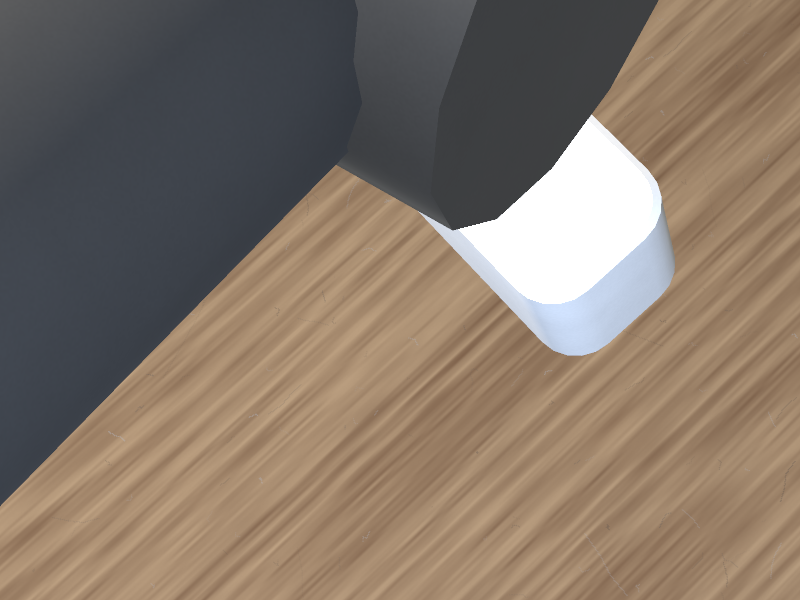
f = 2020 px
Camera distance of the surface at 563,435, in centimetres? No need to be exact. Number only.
104
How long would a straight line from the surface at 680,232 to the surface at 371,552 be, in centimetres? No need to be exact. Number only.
24
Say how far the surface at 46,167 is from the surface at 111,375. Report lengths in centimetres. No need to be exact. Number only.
4
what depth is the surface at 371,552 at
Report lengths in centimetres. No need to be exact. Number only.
102
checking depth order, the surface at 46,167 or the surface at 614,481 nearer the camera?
surface at 46,167
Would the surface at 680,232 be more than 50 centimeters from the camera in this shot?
Yes.
